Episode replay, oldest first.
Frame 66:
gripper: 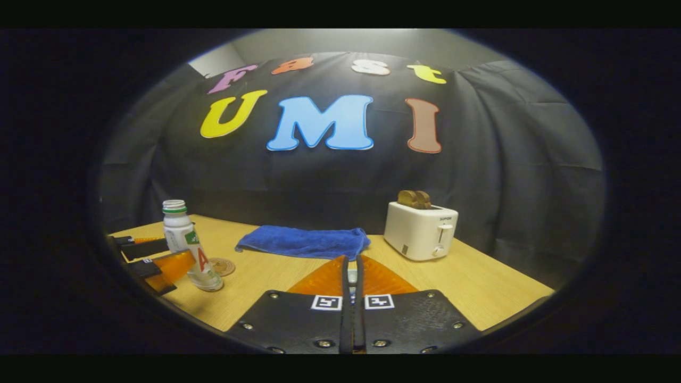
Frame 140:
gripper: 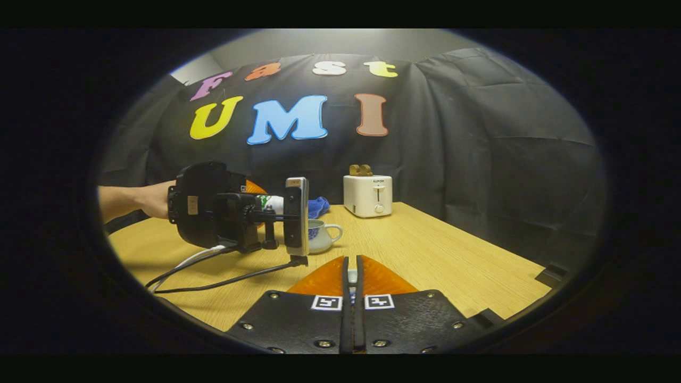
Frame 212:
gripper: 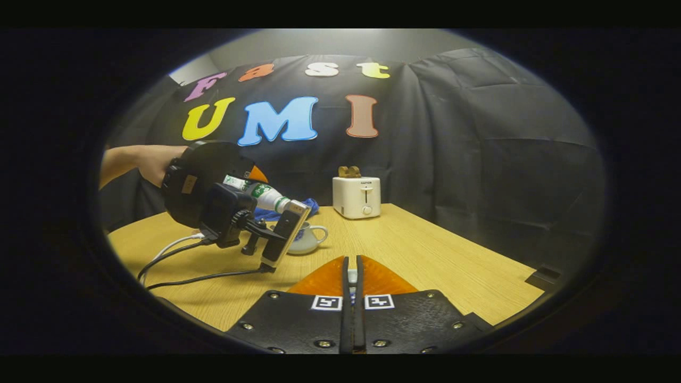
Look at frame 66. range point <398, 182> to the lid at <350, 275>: 50 cm
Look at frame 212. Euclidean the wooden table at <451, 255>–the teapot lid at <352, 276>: 28 cm
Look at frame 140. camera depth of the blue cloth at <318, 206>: 60 cm
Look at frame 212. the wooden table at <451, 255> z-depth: 25 cm
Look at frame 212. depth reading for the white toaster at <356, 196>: 53 cm
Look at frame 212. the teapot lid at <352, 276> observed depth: 10 cm
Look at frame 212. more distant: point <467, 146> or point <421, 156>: point <421, 156>
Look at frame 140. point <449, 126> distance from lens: 44 cm
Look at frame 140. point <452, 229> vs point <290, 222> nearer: point <290, 222>
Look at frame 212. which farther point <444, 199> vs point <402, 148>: point <402, 148>
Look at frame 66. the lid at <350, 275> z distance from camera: 10 cm
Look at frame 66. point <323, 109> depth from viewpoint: 48 cm
